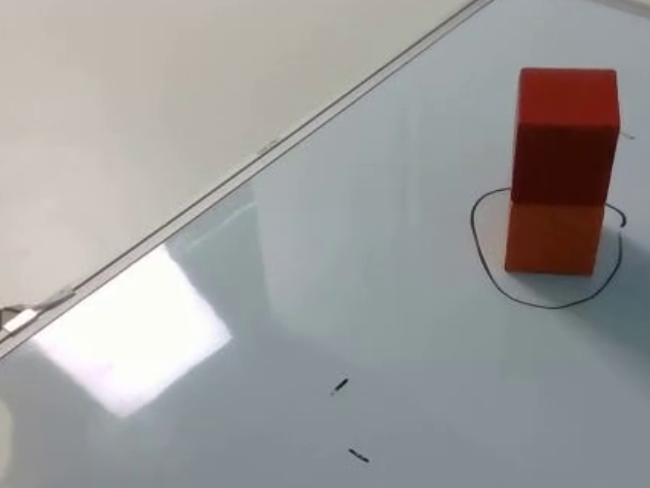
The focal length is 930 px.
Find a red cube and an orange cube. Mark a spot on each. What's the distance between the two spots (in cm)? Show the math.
Red cube: pixel (566, 135), depth ≈ 46.1 cm
Orange cube: pixel (554, 236), depth ≈ 50.8 cm
Offset across the image ≈ 4.4 cm
Depth offset = 50.8 - 46.1 = 4.7 cm
Total distance = √(offset across the image² + depth offset²) = √(4.4² + 4.7²) = 6.4 cm
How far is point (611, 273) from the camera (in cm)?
53.0
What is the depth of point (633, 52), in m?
0.680
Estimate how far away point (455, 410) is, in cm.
47.7
